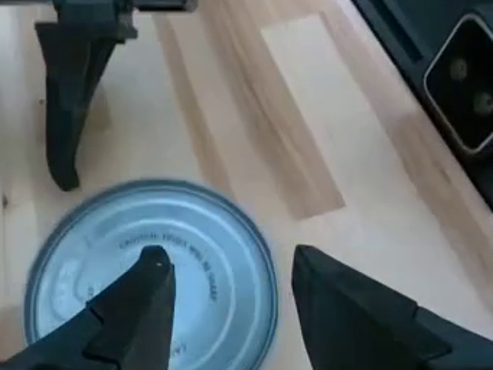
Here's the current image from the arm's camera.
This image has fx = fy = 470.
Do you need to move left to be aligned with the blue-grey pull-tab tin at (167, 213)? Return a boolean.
true

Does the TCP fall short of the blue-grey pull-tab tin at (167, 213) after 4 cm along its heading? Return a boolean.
true

